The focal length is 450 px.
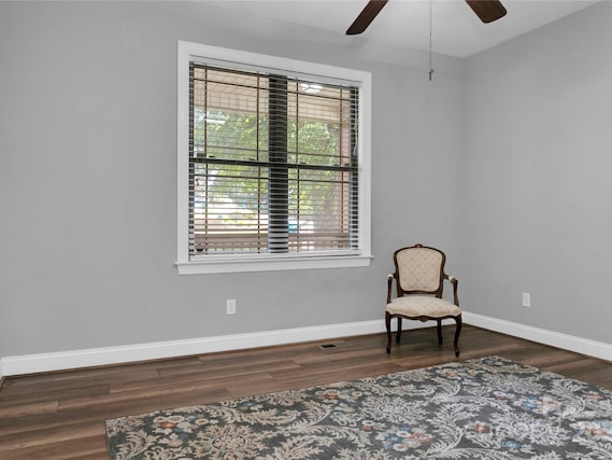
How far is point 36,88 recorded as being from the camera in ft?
10.5

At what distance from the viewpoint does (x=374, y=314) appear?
14.7 ft

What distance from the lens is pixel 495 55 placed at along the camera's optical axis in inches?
181

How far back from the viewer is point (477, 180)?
15.7 feet

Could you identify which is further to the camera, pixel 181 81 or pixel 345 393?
pixel 181 81

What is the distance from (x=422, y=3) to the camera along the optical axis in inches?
144

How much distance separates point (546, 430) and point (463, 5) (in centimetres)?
317

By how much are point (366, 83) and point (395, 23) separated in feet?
1.94

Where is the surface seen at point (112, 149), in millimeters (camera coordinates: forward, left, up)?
(3436, 1465, 611)

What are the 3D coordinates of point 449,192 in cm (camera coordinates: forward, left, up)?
(488, -155, 41)

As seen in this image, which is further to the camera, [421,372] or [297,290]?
[297,290]

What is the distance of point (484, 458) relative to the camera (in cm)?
203

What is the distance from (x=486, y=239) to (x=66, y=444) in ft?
13.2

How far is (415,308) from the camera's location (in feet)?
12.1

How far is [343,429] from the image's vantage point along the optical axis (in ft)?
7.63

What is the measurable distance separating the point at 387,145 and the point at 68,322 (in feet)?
10.5

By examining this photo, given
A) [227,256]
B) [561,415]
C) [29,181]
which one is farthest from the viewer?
[227,256]

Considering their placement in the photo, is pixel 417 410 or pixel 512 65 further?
pixel 512 65

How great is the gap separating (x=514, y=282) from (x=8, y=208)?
432cm

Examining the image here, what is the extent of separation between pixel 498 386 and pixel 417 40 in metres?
3.25

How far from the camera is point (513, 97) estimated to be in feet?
14.4

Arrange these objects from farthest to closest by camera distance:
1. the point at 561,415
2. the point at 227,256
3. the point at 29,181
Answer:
the point at 227,256 > the point at 29,181 > the point at 561,415

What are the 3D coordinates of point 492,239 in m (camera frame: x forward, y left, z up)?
(4.62, -1.91, -0.10)
